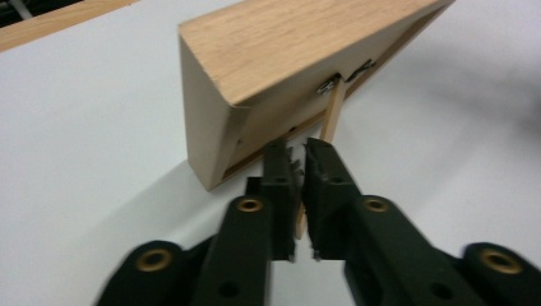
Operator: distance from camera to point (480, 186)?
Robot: 18 centimeters
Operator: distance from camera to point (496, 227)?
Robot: 16 centimeters
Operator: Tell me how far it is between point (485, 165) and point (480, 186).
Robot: 2 centimeters
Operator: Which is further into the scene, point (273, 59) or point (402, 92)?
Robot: point (402, 92)
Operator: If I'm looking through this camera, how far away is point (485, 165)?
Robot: 19 centimeters
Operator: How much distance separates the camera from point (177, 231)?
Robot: 16 centimeters
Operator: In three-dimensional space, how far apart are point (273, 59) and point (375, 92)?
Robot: 18 centimeters
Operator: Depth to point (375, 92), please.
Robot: 23 centimeters
